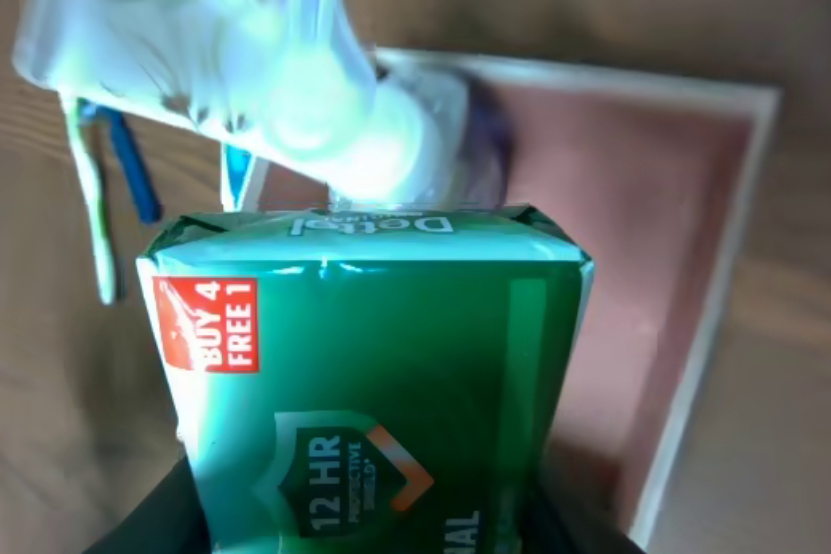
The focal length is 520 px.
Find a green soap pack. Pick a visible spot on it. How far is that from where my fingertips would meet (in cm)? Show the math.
Where the fingertips would meet: at (370, 475), depth ~ 9.5 cm
Green soap pack: at (377, 383), depth ~ 6.4 cm
Ahead = object depth - fingertip depth = 6.4 - 9.5 = -3.1 cm
Right of the fingertips ~ 0.1 cm
Down from the fingertips ~ -2.3 cm
Distance = sqrt(ahead**2 + right**2 + down**2) = sqrt((-3.1)**2 + 0.1**2 + (-2.3)**2) = 3.9 cm
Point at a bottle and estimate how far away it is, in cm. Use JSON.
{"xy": [361, 138], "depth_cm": 16.8}
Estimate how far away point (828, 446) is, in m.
0.218
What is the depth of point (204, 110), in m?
0.152
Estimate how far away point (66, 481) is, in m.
0.395
